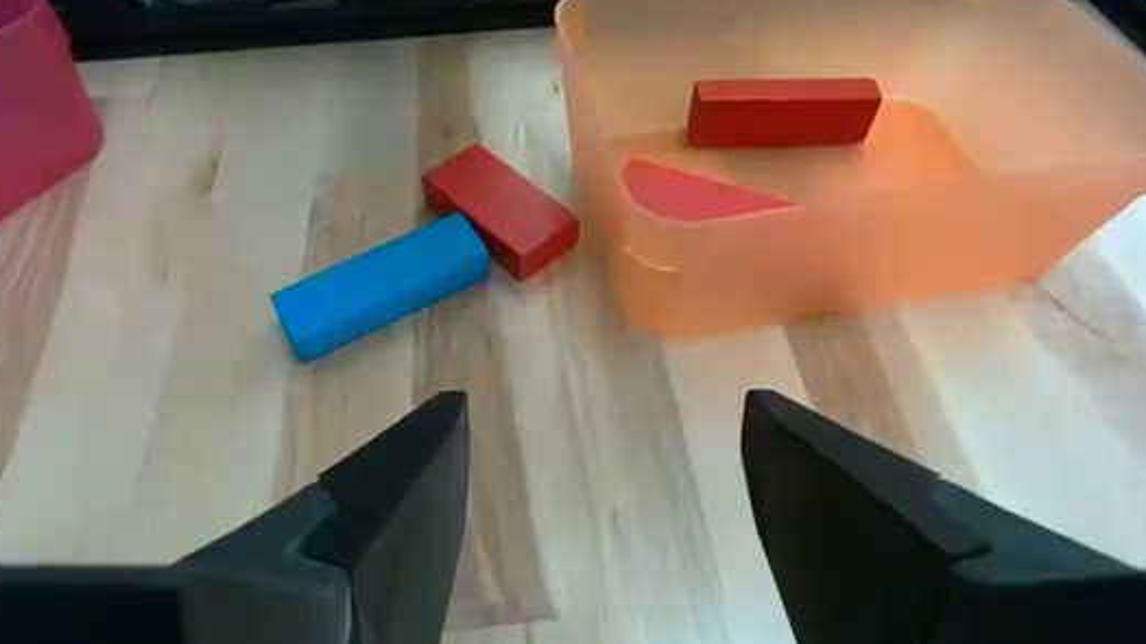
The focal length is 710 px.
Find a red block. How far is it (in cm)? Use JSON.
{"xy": [529, 225], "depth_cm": 26.6}
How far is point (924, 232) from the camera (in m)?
0.22
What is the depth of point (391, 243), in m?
0.26
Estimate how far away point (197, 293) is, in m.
0.27
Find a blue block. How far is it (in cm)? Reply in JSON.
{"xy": [348, 300], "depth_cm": 24.7}
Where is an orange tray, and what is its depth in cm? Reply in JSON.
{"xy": [1037, 125], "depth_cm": 27.6}
